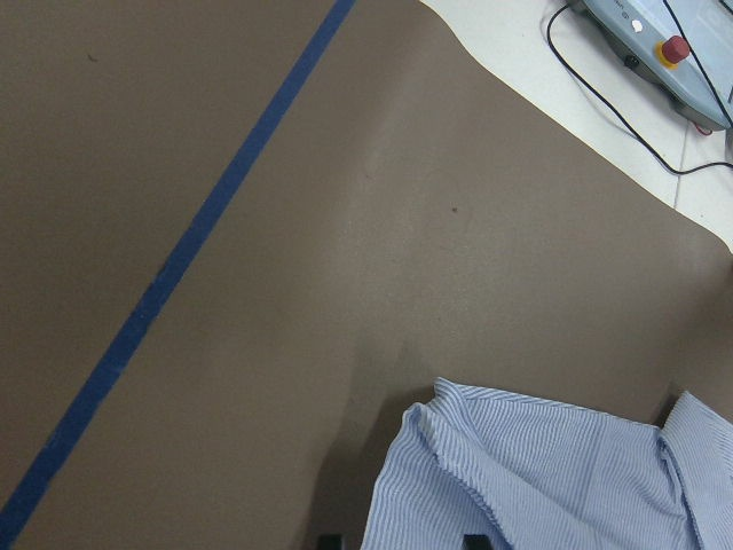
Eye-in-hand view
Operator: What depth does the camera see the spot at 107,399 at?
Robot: about 8.8in
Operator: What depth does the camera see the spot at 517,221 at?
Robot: about 13.6in
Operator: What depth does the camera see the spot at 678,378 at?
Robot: about 14.5in
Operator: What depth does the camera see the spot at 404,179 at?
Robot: about 12.5in
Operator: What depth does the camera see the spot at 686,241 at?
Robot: about 16.3in
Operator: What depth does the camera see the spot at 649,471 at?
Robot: about 13.1in
